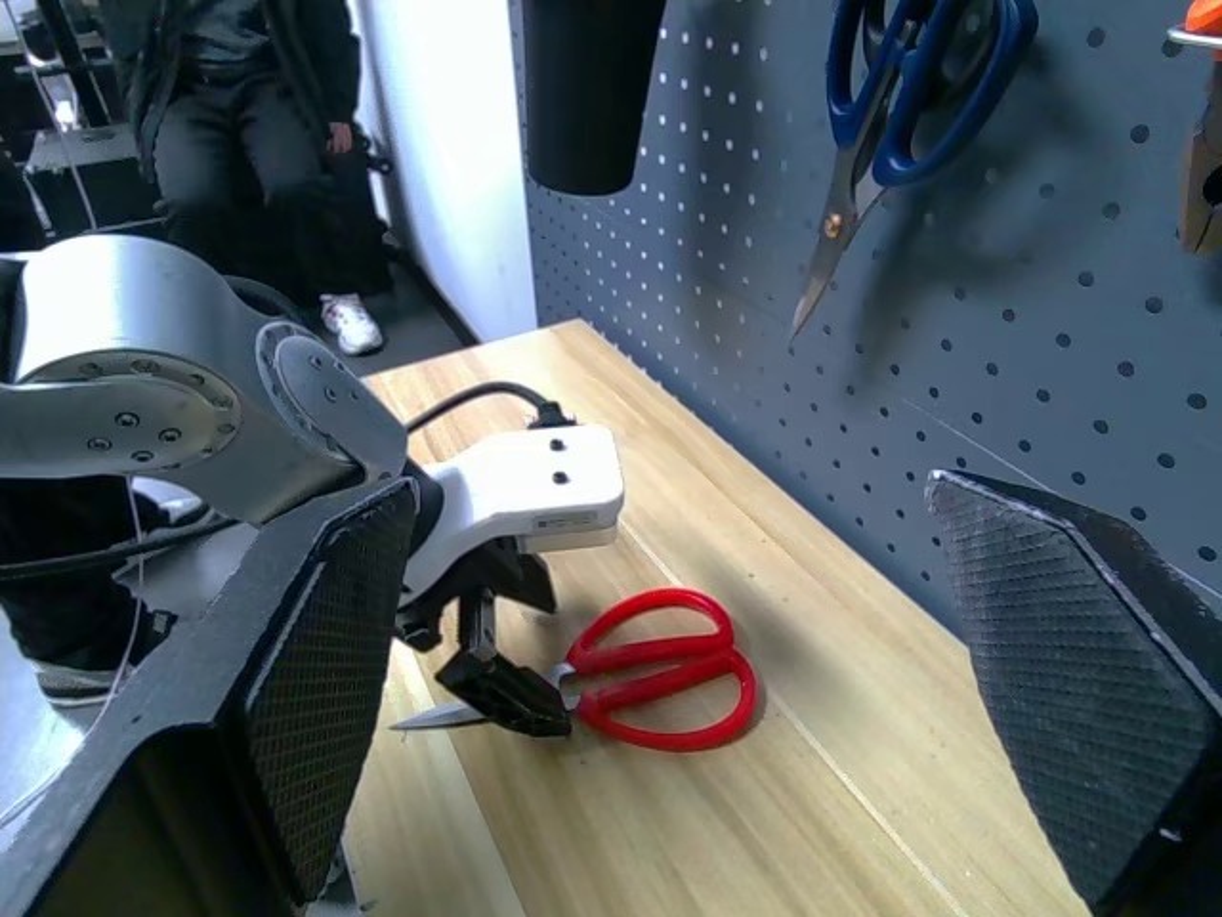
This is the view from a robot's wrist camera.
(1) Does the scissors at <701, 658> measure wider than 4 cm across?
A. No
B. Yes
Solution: B.
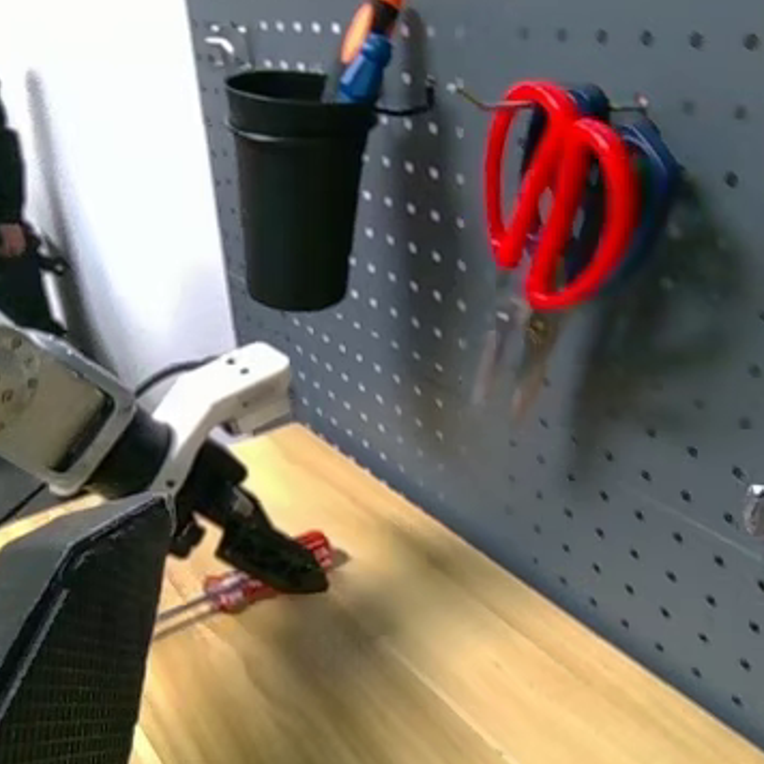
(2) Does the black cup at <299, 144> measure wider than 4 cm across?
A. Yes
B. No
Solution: A.
